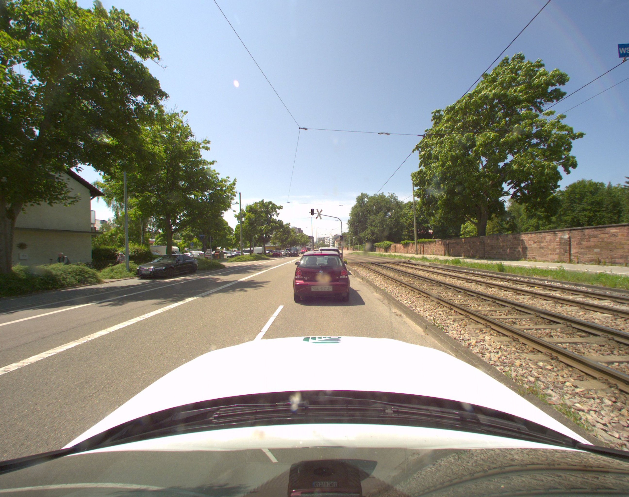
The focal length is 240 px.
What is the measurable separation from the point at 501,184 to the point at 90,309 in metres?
32.9

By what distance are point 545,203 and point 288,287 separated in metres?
24.2

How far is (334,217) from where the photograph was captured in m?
29.2

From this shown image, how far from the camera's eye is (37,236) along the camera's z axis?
16.2 meters

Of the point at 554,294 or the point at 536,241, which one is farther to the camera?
the point at 536,241

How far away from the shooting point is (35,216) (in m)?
16.0

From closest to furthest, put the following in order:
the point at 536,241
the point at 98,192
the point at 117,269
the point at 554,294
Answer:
the point at 554,294, the point at 117,269, the point at 536,241, the point at 98,192

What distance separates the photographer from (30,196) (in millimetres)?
9807

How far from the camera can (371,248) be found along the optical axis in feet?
235

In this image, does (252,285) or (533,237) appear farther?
(533,237)

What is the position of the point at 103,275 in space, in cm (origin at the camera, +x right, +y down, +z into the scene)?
(-1310, 170, 1430)

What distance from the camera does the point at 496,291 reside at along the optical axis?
310 inches

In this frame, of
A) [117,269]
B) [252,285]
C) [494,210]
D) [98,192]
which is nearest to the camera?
[252,285]

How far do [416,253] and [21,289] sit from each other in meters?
37.1

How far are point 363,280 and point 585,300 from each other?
700cm

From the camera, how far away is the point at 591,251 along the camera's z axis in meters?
12.7

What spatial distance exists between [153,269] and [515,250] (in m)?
25.2

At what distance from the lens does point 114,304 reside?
22.9ft

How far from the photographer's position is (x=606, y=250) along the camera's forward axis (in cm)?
1210

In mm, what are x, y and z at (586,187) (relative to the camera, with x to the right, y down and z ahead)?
(62756, -13708, 55245)

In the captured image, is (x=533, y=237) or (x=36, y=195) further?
(x=533, y=237)

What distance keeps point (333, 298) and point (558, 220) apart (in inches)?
3145

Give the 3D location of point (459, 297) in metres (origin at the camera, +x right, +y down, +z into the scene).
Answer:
(4.29, 1.51, 7.19)
